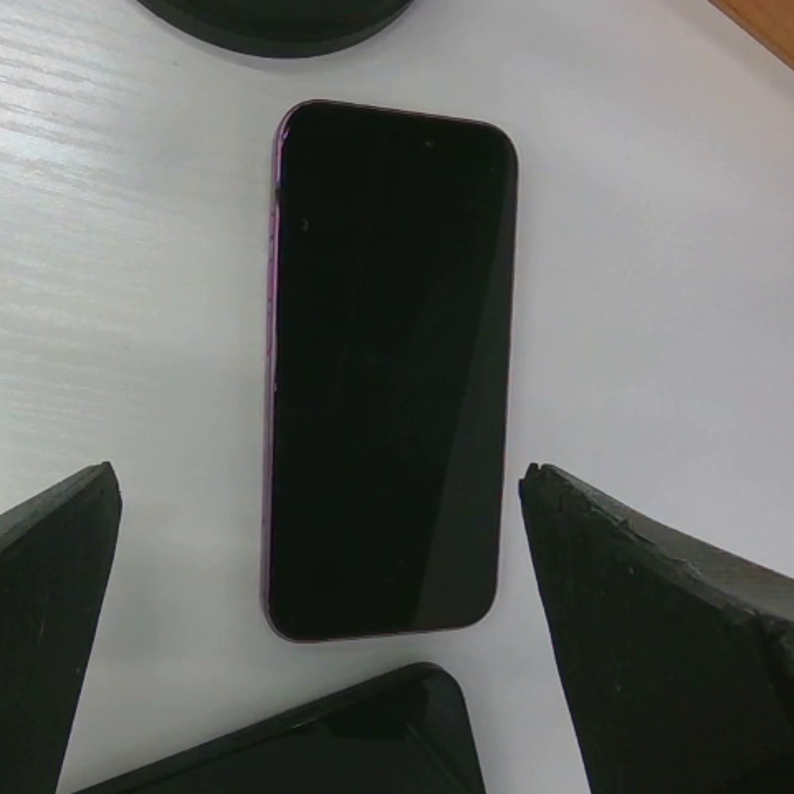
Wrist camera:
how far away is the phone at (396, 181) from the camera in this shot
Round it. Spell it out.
Twenty centimetres
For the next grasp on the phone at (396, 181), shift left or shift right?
Right
